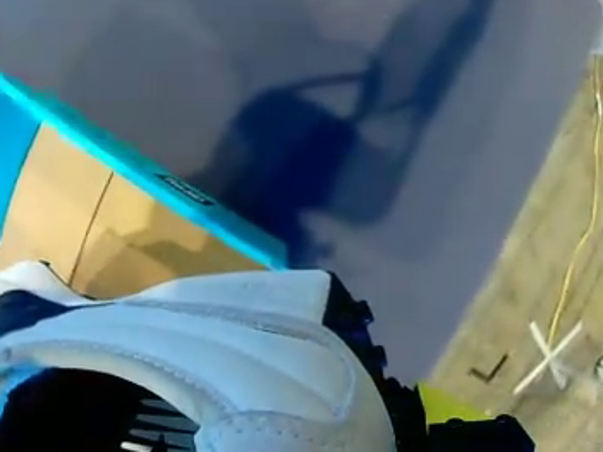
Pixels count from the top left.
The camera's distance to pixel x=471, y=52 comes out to 392 mm.
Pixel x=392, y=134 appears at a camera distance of 393 mm.
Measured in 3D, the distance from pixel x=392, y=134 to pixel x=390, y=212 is 88 mm.
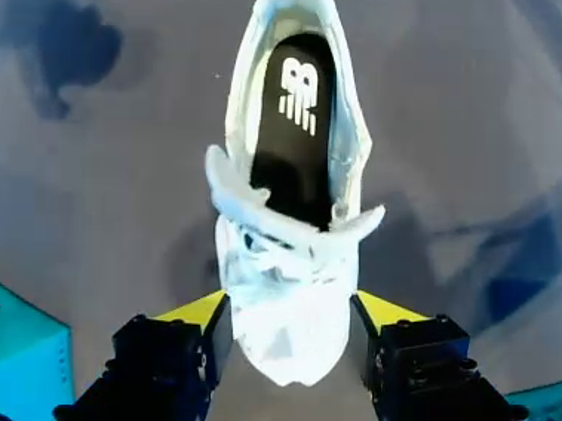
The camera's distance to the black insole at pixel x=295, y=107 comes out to 222 mm.
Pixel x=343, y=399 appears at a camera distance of 261 mm.
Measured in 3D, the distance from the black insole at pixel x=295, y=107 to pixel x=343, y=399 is 268 mm.
